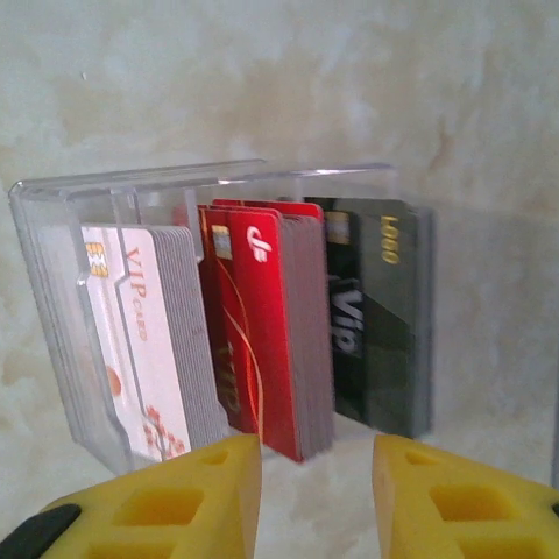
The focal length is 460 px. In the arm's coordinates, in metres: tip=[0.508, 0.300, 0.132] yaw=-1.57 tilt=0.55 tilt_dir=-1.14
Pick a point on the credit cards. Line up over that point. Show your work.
Credit cards: at (275, 338)
Going straight down, the gripper lands at: (217, 351)
Gap right in the picture ≈ 0.015 m
Gap up in the picture ≈ 0.005 m
Picture right, in the arm's axes = (cos(yaw), sin(yaw)) = (cos(-1.57), sin(-1.57)) = (0.001, -1.000)
Picture up, in the arm's axes = (-sin(yaw), cos(yaw)) = (1.000, 0.001)
Move = gap right × picture right + gap up × picture up = 0.015 × (0.001, -1.000) + 0.005 × (1.000, 0.001) = (0.005, -0.015) m
Target = tip + move = (0.508, 0.300) + (0.005, -0.015) = (0.513, 0.285) m
Length of the move = √(0.005² + (-0.015)²) = 0.016 m
Lined up before the move (within 0.02 m)? 0.016 < 0.02, so yes
